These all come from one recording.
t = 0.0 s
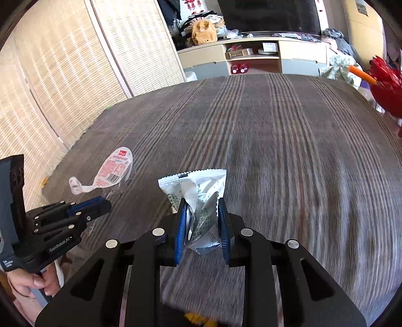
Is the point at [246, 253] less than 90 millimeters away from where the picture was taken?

yes

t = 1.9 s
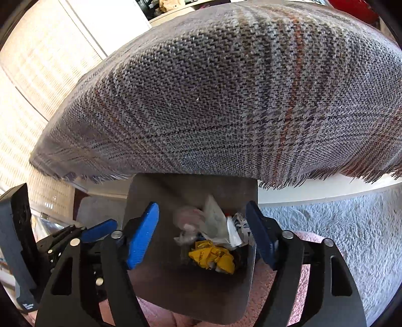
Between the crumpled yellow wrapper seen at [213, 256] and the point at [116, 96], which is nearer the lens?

point at [116, 96]

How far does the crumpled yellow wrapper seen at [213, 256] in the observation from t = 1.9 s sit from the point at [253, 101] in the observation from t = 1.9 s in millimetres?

296

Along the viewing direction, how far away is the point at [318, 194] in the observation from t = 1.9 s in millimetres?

263

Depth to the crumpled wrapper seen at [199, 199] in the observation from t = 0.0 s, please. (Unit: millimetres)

122

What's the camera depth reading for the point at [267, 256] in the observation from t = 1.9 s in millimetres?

67

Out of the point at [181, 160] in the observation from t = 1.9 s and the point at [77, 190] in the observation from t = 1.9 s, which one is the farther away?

point at [77, 190] in the observation from t = 1.9 s

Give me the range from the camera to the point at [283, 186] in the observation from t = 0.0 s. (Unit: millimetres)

144

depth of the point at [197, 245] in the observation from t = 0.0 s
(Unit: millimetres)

113

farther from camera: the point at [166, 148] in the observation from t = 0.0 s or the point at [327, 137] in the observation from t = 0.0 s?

point at [166, 148] in the observation from t = 0.0 s

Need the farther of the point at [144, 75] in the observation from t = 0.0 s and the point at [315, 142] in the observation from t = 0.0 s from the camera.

point at [144, 75] in the observation from t = 0.0 s

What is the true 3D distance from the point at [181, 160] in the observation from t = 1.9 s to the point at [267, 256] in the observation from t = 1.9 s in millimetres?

112

